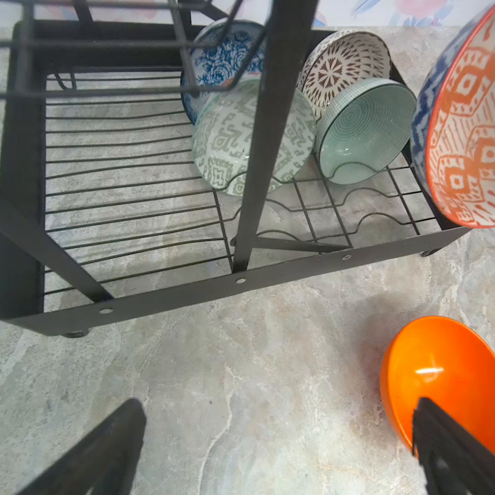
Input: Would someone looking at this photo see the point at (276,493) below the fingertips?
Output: yes
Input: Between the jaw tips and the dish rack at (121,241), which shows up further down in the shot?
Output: the jaw tips
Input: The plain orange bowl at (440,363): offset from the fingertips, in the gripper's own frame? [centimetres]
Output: right 15.0 centimeters, down 11.0 centimeters, forward 12.0 centimeters
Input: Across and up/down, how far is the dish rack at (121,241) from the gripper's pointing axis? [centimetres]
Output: left 15.0 centimeters, down 2.4 centimeters
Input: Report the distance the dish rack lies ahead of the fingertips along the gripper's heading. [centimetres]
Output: approximately 18.8 centimeters
